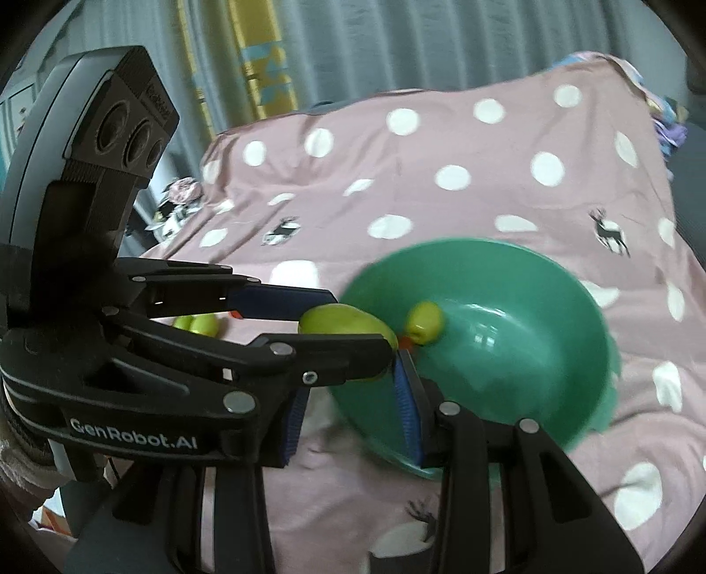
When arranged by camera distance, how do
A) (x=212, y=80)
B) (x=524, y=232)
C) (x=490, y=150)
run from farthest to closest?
(x=212, y=80), (x=490, y=150), (x=524, y=232)

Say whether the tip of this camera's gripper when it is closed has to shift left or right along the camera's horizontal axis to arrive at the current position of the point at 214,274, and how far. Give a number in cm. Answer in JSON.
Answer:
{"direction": "left", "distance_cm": 7.3}

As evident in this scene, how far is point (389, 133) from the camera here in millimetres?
533

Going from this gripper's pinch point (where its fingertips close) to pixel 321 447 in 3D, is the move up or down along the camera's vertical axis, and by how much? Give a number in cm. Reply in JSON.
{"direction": "down", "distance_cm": 7.1}

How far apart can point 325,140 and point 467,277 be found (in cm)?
50.2

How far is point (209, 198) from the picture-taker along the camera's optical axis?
0.677 m

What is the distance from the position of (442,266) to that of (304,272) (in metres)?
0.173

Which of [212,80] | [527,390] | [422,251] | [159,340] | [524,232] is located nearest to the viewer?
[159,340]

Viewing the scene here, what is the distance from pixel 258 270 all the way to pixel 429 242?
0.237m

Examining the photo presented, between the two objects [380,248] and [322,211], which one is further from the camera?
[322,211]

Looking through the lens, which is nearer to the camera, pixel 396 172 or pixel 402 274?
pixel 402 274

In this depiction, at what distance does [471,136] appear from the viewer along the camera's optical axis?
1.543ft

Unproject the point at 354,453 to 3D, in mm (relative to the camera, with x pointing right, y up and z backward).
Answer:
(0, -109, -155)

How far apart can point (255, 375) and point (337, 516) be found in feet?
0.441

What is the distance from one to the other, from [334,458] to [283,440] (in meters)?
0.108

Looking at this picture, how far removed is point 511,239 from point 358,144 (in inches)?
16.00

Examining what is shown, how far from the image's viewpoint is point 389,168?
0.545m

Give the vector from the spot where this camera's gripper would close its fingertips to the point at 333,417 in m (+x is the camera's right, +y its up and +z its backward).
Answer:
(-0.016, -0.057, -0.050)

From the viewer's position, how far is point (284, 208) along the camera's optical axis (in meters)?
0.572

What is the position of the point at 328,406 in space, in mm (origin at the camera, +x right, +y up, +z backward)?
(-19, -87, -186)

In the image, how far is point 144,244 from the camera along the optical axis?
1.225m

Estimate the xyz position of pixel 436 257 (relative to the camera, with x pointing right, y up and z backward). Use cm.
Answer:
(7.7, 2.9, -24.7)

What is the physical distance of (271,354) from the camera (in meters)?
0.074

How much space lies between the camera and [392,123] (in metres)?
0.526

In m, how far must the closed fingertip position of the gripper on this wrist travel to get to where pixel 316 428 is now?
0.082

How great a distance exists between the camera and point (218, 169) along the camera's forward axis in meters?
0.642
